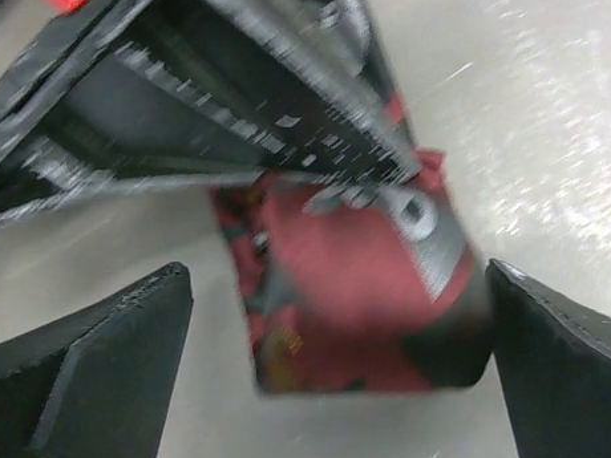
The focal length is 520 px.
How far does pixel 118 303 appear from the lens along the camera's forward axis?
0.376 feet

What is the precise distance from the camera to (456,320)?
0.107 meters

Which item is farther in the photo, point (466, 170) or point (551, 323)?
point (466, 170)

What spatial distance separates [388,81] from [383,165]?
0.102ft

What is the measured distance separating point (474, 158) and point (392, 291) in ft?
0.206

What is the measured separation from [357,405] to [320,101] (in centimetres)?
9.7

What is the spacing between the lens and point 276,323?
0.357 ft

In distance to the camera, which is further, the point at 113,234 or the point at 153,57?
the point at 113,234

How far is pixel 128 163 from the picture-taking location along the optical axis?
4.91 inches

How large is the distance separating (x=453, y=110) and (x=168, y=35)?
0.085 m

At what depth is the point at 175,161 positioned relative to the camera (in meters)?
0.127

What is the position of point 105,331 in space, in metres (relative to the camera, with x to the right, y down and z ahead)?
(-0.038, 0.019, 0.100)

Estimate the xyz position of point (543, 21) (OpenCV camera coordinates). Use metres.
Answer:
(0.068, -0.059, 0.142)

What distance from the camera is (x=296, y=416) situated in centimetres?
16.9

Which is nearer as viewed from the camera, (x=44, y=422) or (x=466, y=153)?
(x=44, y=422)

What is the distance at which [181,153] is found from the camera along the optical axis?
126mm

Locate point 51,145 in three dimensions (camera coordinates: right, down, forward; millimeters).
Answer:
(-57, -19, 117)

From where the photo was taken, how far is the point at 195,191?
0.566 ft

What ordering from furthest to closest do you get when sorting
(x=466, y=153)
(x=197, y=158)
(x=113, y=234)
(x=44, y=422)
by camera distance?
(x=113, y=234) > (x=466, y=153) > (x=197, y=158) > (x=44, y=422)

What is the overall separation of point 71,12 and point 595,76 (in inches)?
5.20

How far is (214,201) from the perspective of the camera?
164mm

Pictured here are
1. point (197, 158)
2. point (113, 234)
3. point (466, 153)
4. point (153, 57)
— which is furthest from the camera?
point (113, 234)
